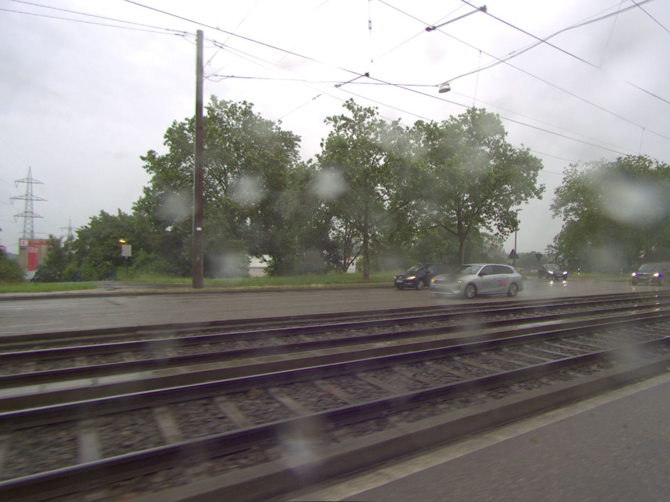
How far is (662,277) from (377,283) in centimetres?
2239

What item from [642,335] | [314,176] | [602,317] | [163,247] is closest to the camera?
[642,335]

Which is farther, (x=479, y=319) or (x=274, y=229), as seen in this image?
(x=274, y=229)

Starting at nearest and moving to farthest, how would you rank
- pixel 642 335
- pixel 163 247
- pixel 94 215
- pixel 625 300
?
pixel 642 335, pixel 625 300, pixel 163 247, pixel 94 215

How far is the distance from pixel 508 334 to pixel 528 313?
4618 mm

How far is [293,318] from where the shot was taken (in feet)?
32.4

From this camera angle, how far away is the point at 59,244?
1926 inches

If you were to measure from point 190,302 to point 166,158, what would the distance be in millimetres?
27751

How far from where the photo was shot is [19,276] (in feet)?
83.4

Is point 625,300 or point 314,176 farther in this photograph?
point 314,176

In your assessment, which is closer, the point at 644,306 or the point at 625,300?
the point at 644,306

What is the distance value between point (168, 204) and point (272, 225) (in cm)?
959

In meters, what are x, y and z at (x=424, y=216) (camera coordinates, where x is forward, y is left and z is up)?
(36.13, -7.82, 2.88)

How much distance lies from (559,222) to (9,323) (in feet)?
195

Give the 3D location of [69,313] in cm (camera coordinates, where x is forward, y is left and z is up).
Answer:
(1075, 699, -159)

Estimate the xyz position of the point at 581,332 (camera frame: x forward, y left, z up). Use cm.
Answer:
(946, -563, -179)

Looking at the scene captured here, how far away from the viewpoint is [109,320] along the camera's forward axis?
9560 millimetres

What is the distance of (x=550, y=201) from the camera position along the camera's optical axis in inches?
2131

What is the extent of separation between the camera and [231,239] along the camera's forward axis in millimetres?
33313

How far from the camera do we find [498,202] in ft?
125

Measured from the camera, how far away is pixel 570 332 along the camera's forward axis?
9261 millimetres

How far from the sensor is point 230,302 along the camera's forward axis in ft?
45.2

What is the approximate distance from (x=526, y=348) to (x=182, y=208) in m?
34.1
